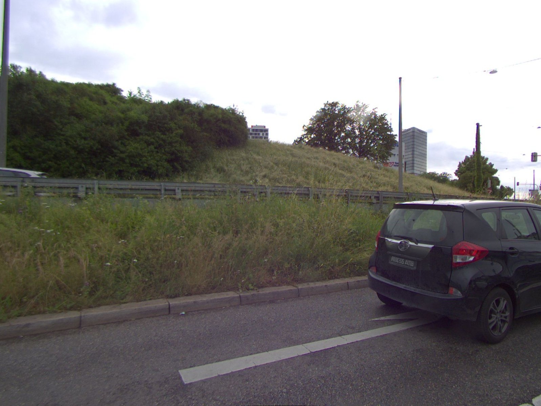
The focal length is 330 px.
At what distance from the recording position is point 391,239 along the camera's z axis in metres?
4.20

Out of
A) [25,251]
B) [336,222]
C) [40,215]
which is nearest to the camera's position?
[25,251]

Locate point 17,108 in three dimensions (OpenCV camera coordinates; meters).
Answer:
(-13.60, -4.91, 18.54)

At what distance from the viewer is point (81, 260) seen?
486cm

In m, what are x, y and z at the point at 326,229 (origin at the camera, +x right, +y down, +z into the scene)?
(1.25, 0.57, 7.27)

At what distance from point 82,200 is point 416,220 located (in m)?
5.75

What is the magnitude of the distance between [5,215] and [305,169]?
1028 inches

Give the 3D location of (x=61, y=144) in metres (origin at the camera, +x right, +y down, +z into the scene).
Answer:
(-11.80, -3.18, 19.34)

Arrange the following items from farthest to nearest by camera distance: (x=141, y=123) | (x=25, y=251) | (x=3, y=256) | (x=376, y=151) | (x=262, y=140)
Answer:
1. (x=376, y=151)
2. (x=262, y=140)
3. (x=141, y=123)
4. (x=25, y=251)
5. (x=3, y=256)

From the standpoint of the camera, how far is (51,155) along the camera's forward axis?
65.8 feet

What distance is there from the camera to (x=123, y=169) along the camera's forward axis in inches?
840

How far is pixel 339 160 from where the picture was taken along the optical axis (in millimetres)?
38063

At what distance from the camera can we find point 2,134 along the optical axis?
17.3 metres

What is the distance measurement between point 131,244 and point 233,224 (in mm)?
2040

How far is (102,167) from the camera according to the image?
22.0 m

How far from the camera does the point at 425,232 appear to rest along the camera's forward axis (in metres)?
4.01

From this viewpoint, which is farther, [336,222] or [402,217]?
[336,222]

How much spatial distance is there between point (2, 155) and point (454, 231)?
20831 millimetres

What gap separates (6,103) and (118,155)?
6.05 m

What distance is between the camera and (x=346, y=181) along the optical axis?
99.2 feet

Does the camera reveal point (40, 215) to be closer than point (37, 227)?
No

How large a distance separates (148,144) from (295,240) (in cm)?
1908

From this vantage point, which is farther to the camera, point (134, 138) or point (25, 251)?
point (134, 138)
